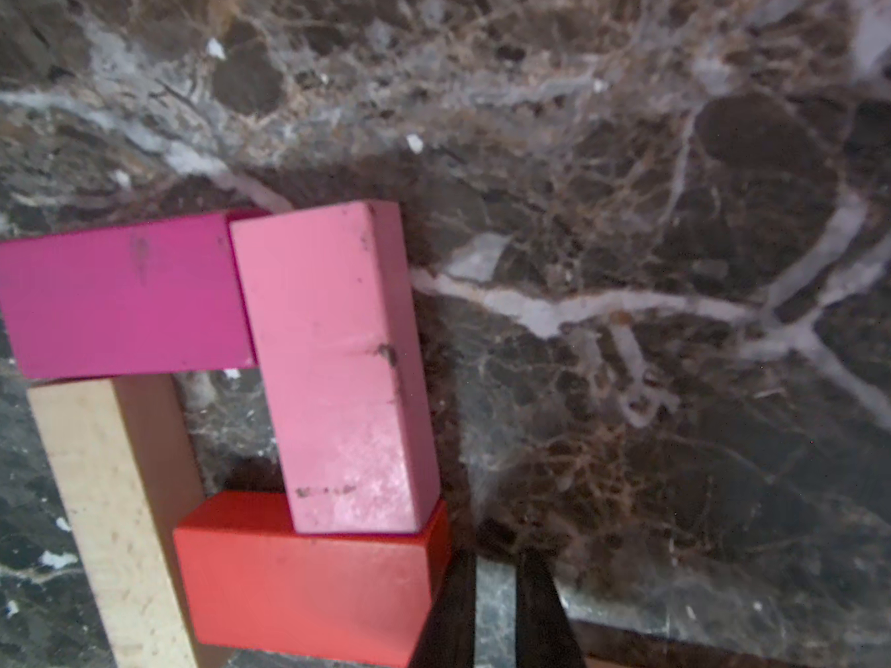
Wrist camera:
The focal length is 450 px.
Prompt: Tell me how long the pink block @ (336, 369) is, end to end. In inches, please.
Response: about 2.4 in

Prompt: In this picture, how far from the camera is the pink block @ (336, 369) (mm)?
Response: about 85 mm

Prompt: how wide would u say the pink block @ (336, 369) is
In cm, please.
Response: about 3.1 cm

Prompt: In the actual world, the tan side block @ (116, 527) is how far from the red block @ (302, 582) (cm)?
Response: about 4.8 cm

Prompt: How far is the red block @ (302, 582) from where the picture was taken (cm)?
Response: about 9.5 cm

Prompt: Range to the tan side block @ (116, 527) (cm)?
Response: about 10.4 cm

